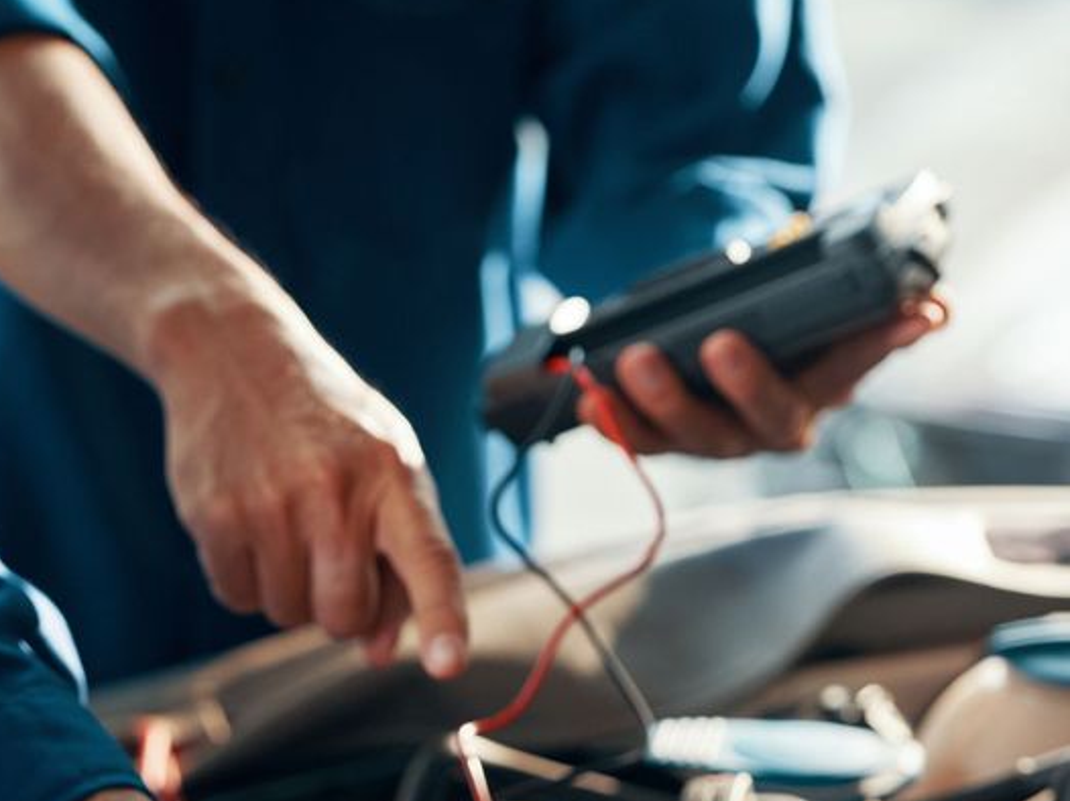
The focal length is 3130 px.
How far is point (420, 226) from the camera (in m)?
1.63
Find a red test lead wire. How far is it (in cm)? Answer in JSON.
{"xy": [568, 619], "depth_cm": 127.6}
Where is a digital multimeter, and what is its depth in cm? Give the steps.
Pixel: (731, 295)
Endpoints: (483, 397), (946, 226)
Size in pixels = sqrt((946 - 483)^2 + (397 - 226)^2) = 494 px
Real size ≈ 19.0 cm
Distance = focal length * real size / size in pixels = 3130 * 19.0 / 494 = 120.4 cm
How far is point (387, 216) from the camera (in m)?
1.62
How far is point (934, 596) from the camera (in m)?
1.31
